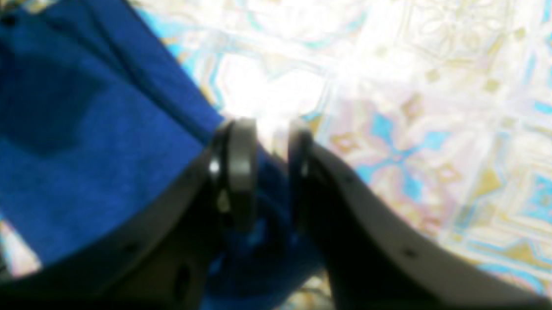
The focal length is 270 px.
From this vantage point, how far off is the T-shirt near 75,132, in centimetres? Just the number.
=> 17.2
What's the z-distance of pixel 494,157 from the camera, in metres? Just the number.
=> 0.162
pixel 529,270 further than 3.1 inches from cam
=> Yep
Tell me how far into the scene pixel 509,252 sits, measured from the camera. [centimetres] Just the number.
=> 16.6
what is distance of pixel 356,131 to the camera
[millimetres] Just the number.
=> 166
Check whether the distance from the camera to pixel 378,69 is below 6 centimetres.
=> Nope
